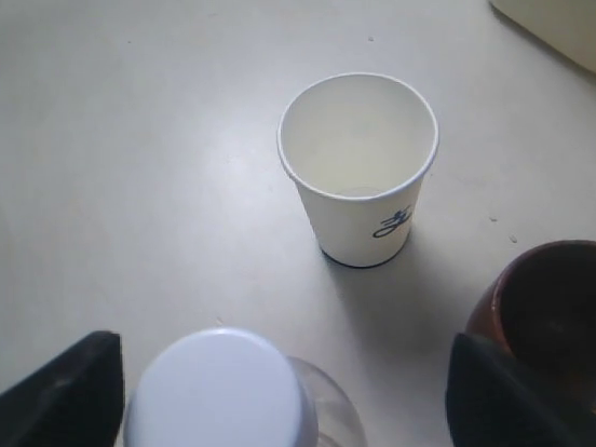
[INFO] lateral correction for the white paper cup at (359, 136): Right
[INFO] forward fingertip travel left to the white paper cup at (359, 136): 0.19 metres
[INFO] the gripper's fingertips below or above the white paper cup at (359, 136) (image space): Below
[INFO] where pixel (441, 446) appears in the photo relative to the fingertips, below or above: Below
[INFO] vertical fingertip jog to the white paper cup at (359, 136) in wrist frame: Up by 0.02 metres
